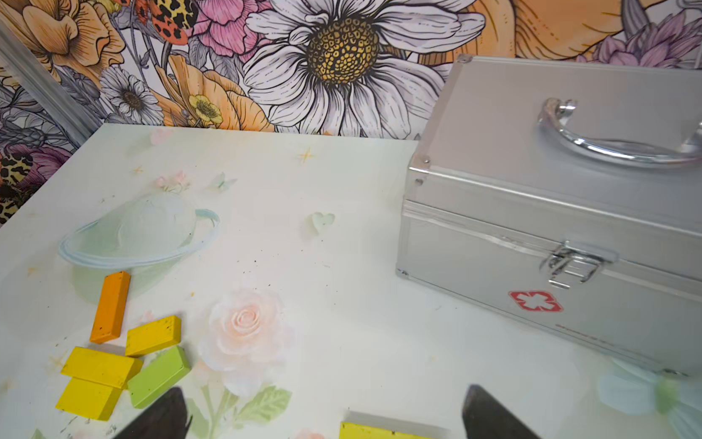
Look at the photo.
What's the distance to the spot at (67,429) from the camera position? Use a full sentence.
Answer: In this image, the depth of the spot at (67,429) is roughly 10.5 in.
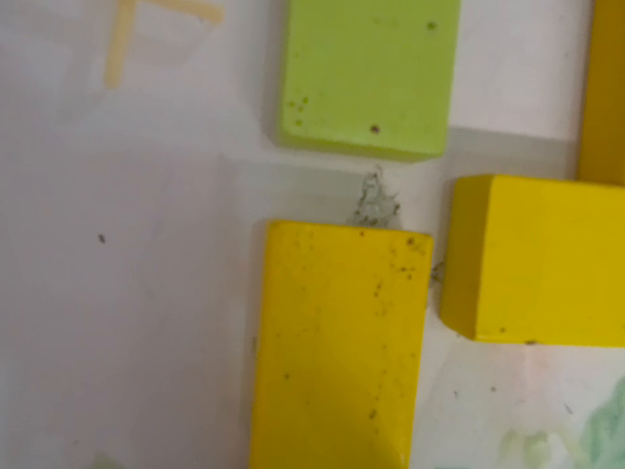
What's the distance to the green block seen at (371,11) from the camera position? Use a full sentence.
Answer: In this image, the depth of the green block seen at (371,11) is roughly 3.1 in.
